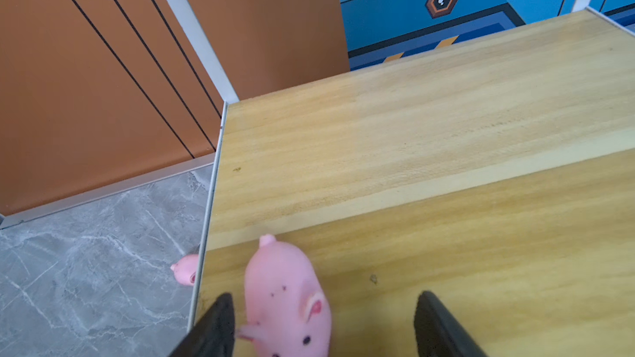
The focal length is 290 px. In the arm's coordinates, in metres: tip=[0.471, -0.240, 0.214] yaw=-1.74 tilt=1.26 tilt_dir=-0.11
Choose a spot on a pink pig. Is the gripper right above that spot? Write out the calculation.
Pink pig: pixel (288, 315)
Spot straight below the gripper: (330, 324)
Gap right in the picture ≈ -0.013 m
Gap up in the picture ≈ 0.002 m
Picture right, in the arm's axes = (cos(yaw), sin(yaw)) = (cos(-1.74), sin(-1.74)) = (-0.168, -0.986)
Picture up, in the arm's axes = (-sin(yaw), cos(yaw)) = (0.986, -0.168)
Move = gap right * picture right + gap up * picture up = -0.013 * (-0.168, -0.986) + 0.002 * (0.986, -0.168) = (0.004, 0.012) m
Goal = tip + move = (0.471, -0.240) + (0.004, 0.012) = (0.475, -0.228) m
Length of the move = sqrt(0.004^2 + 0.012^2) = 0.013 m
Lined up (within 0.02 m)? 0.013 < 0.02, so yes
